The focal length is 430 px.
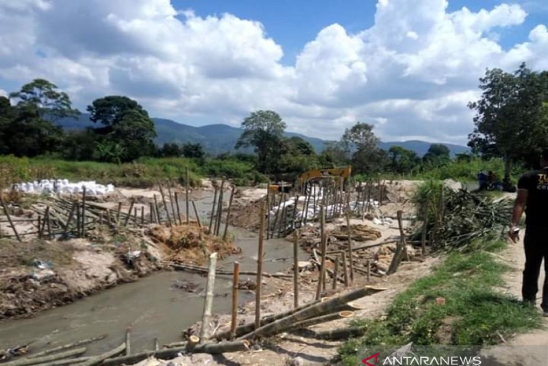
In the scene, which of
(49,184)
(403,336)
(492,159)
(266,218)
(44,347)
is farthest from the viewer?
(492,159)

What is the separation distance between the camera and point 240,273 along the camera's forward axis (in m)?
9.90

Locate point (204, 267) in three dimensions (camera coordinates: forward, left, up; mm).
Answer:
(10836, 1742, -2133)

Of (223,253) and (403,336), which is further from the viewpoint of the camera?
(223,253)

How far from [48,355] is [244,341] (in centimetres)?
303

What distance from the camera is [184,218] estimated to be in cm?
1573

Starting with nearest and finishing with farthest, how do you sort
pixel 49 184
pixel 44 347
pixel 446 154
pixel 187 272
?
pixel 44 347 < pixel 187 272 < pixel 49 184 < pixel 446 154

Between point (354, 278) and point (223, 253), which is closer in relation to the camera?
point (354, 278)

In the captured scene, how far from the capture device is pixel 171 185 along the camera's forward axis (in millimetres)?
32500

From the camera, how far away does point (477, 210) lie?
34.5 feet

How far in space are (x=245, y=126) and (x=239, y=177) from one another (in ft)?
26.6

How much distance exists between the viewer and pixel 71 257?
30.6 feet

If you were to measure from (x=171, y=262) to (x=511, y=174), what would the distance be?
19.7 m

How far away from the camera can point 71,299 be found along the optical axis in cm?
858

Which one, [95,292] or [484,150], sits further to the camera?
[484,150]

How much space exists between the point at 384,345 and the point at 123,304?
622cm

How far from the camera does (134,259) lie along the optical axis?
10.4m

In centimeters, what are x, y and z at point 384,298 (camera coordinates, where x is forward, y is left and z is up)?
(629, -161, -168)

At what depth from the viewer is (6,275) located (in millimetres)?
8094

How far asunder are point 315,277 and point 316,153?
32553 mm

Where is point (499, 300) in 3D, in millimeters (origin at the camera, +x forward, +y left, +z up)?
(4367, -2292, -1189)

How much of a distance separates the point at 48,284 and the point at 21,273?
0.52 meters

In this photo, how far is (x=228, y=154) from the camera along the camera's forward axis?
166 ft
